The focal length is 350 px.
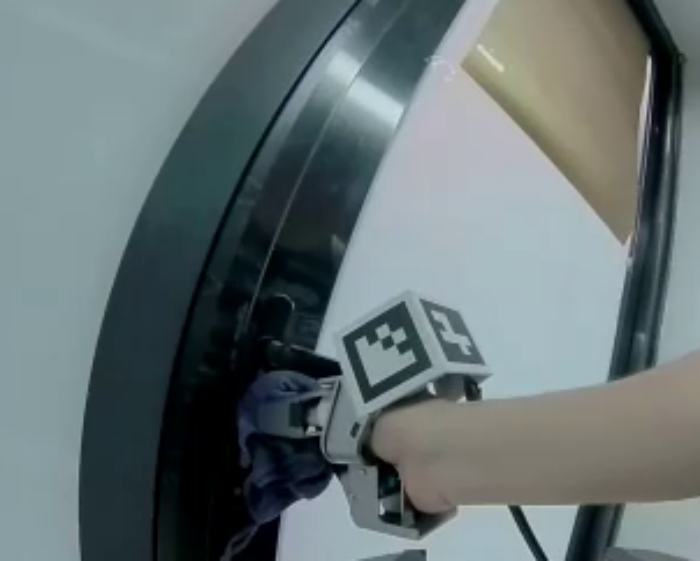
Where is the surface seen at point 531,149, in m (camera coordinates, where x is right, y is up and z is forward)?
(0.295, 0.250, 0.579)

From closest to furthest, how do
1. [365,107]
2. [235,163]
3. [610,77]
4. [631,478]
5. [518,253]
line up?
[631,478] → [235,163] → [365,107] → [518,253] → [610,77]

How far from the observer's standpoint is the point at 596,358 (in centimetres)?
62.7

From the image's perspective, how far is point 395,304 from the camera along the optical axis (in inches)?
9.20

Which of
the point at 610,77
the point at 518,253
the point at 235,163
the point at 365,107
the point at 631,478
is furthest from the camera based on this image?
the point at 610,77

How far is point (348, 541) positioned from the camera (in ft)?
1.22

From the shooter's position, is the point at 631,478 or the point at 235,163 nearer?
the point at 631,478

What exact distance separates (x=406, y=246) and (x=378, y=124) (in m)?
0.15

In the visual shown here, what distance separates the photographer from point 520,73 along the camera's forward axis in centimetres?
57.4

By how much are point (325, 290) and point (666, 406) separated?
33.9 centimetres

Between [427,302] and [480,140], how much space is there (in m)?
0.40

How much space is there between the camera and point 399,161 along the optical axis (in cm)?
47.2

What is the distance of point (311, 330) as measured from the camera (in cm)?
38.9

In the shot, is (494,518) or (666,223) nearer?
(494,518)

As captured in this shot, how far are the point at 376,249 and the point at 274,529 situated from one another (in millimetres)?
338

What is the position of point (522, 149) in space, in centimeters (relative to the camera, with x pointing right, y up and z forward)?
(27.2, 24.2, 56.9)

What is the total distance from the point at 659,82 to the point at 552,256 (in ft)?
3.34

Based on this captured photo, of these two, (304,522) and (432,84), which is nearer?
(304,522)

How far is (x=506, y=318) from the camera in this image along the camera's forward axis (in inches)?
20.56

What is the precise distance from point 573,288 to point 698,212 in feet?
1.85

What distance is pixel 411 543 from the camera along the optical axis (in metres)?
0.40

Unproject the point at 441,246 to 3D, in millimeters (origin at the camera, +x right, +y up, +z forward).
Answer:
(121, 49, 486)

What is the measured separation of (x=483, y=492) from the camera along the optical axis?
17.3 cm
